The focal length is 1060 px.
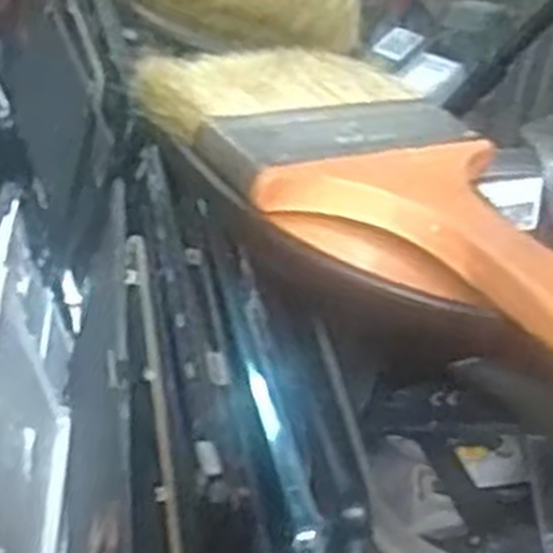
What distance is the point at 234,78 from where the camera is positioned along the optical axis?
31.8cm

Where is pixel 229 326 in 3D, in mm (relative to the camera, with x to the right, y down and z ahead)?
(-13, 14, 290)

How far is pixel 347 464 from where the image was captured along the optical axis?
25.7 centimetres

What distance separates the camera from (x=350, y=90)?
328mm

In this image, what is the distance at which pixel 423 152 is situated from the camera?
0.303m

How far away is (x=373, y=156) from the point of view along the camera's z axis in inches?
11.59

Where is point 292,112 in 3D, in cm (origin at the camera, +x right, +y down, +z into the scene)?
(0.4, -4.5, 30.4)

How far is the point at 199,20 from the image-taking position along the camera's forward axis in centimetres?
37.2

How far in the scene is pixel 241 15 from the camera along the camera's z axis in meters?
0.371

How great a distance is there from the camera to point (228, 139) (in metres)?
0.284

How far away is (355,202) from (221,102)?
5.1 cm

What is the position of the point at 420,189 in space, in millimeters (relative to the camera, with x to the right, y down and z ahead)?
(38, -22, 286)

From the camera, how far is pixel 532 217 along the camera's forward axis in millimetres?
346

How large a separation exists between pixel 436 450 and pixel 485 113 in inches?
6.73
